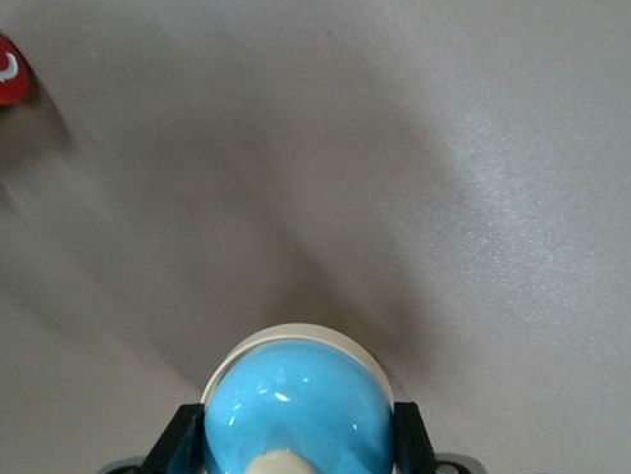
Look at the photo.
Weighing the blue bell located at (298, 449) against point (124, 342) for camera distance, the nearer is the blue bell located at (298, 449).
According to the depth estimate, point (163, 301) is 182 mm from the camera.
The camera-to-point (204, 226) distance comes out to 175 mm.
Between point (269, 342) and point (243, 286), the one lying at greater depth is point (243, 286).
